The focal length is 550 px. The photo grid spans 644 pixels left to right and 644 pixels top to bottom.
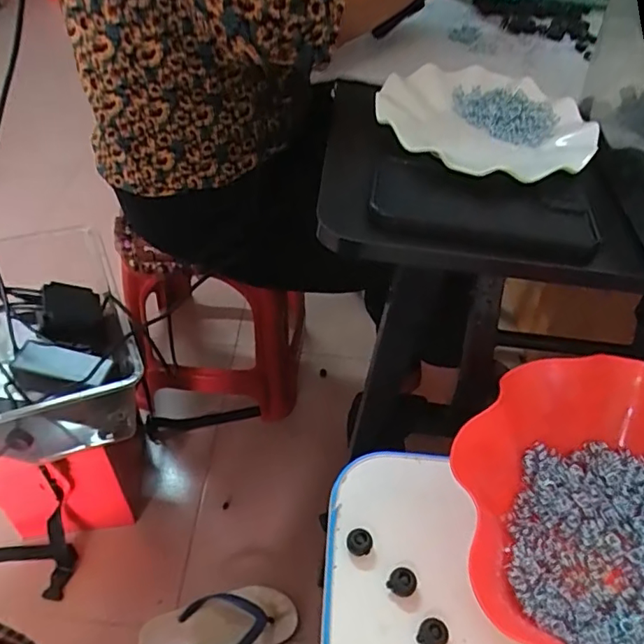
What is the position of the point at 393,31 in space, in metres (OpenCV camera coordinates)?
(0.075, -0.303, 0.582)

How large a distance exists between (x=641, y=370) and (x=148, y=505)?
35.21 inches

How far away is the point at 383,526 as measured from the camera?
0.34m

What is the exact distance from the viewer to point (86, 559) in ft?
3.07

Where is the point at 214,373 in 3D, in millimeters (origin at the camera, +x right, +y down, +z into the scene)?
(-207, 100, 1051)

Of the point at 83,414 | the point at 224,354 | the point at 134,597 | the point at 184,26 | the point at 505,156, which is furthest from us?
the point at 224,354

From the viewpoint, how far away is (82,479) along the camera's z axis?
0.91m

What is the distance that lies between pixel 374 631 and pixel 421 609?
31mm

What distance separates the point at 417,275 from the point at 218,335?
0.94 meters

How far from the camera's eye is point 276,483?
3.365 ft

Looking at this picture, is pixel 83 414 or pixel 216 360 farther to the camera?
pixel 216 360

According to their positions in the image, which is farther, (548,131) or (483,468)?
(548,131)

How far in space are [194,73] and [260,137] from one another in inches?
4.31

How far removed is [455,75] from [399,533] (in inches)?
16.45

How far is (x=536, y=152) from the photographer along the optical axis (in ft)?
1.52

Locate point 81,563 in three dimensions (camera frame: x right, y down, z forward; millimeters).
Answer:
(-411, 414, 924)

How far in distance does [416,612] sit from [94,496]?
781 millimetres

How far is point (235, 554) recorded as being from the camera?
3.119 ft

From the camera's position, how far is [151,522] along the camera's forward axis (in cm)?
98.1

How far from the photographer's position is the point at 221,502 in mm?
1011

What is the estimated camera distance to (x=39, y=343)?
2.459 feet

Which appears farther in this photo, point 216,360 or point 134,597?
point 216,360

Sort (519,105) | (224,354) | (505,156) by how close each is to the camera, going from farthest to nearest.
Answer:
(224,354) → (519,105) → (505,156)
